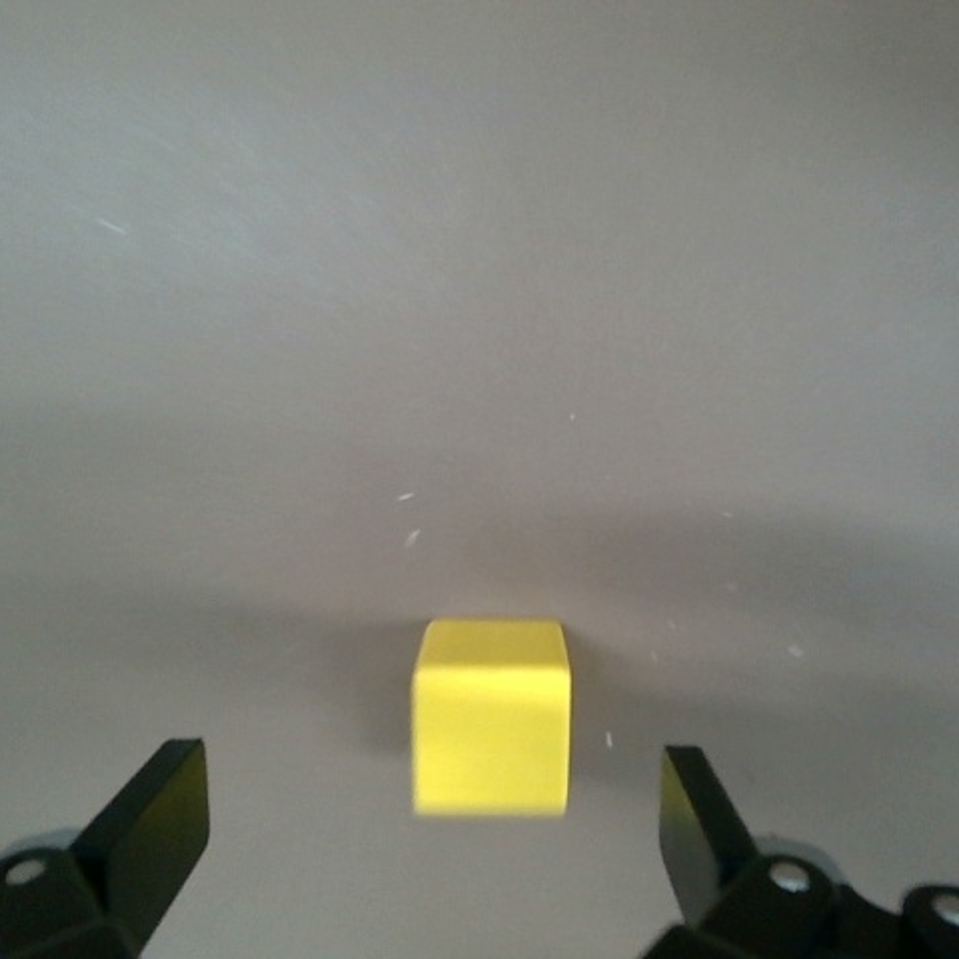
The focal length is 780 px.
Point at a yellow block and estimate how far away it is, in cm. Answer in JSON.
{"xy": [494, 678], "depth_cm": 23.5}
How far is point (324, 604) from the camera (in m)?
0.288
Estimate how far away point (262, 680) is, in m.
0.294
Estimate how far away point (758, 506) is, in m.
0.275
